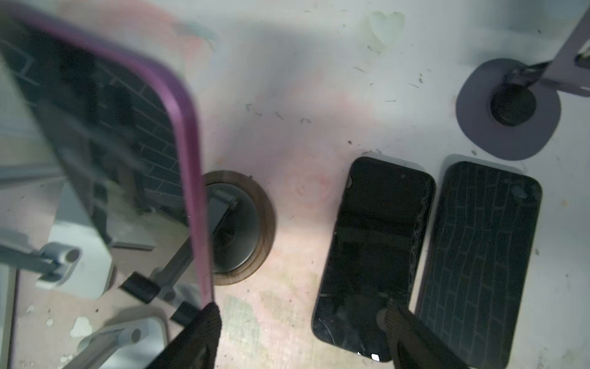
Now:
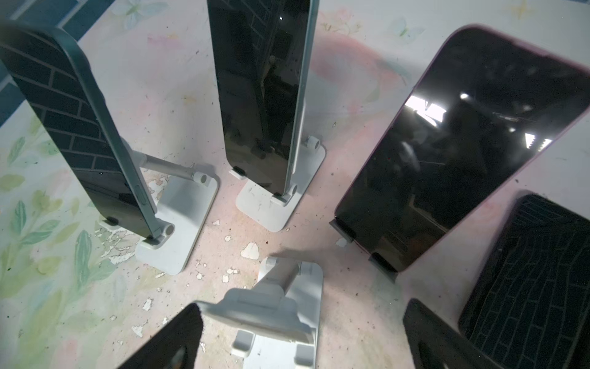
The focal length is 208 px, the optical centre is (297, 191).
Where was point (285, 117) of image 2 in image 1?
moved
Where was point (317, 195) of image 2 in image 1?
hidden
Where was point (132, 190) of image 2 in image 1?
out of view
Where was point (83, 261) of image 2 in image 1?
out of view
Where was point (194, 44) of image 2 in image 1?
out of view
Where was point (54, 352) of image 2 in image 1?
out of view
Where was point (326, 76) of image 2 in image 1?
hidden
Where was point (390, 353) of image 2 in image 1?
out of view
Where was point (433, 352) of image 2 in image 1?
on the gripper
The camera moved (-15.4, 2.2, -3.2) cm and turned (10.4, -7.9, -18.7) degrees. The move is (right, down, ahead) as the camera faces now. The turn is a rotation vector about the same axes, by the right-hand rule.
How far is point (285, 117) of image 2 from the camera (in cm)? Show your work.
Match in image 1: it moved, so can't triangulate
Depth ~ 13.8 cm
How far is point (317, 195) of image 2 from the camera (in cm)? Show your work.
Match in image 1: hidden, so can't triangulate
Depth ~ 24.1 cm
